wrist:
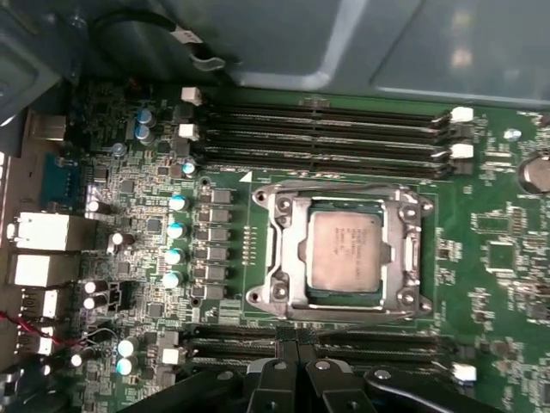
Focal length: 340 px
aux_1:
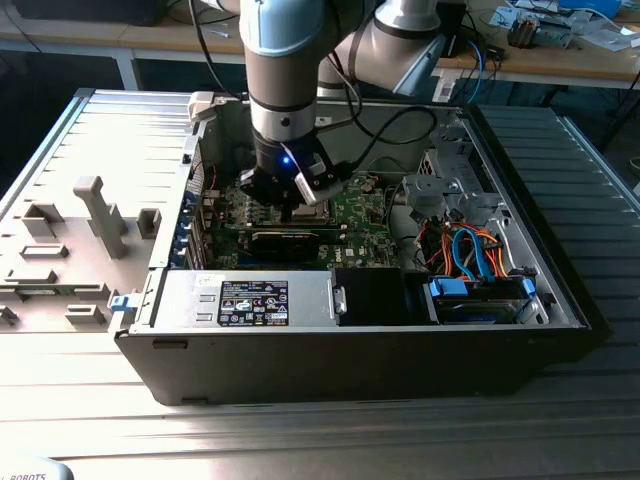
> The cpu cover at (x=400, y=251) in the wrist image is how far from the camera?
That's 18.5 centimetres.
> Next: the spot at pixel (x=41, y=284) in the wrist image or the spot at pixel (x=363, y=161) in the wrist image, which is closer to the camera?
That would be the spot at pixel (x=41, y=284) in the wrist image.
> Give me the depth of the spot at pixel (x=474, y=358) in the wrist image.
It's roughly 18.7 centimetres from the lens.
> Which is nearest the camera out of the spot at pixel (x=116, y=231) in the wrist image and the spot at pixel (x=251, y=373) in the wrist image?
The spot at pixel (x=251, y=373) in the wrist image is nearer the lens.
